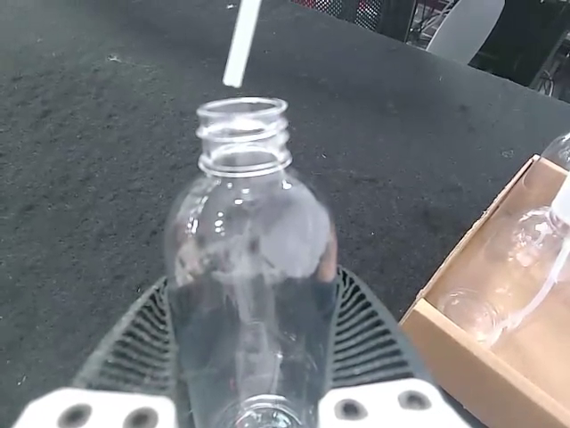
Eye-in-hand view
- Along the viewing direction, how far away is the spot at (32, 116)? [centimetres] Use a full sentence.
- Looking through the camera, the spot at (32, 116) is about 33.3 centimetres away.
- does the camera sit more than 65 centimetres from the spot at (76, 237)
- no
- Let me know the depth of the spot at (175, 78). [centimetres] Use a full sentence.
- The estimated depth of the spot at (175, 78) from the camera is 36.5 centimetres.
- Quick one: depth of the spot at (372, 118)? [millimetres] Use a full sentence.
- The range from the camera to the spot at (372, 118) is 355 millimetres.
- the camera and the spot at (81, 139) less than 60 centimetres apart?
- yes
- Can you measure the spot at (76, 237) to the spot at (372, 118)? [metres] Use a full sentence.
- Going straight from the spot at (76, 237) to the spot at (372, 118) covers 0.252 metres.
